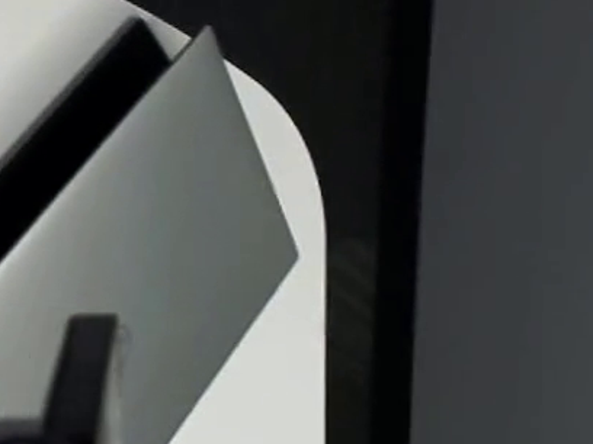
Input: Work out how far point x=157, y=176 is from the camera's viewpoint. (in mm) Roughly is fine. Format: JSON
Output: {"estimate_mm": 669}
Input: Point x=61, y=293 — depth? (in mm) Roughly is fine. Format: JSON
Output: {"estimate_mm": 606}
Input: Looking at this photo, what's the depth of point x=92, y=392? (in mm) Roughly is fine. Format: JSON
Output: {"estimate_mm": 130}
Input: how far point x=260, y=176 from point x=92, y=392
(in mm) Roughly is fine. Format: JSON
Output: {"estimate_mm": 640}
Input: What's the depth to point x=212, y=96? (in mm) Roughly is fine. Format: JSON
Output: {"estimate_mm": 704}
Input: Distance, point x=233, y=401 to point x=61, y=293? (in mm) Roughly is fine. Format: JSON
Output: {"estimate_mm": 231}
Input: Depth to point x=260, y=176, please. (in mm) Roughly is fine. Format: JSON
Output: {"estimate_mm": 768}
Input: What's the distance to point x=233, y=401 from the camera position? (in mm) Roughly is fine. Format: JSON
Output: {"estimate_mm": 798}
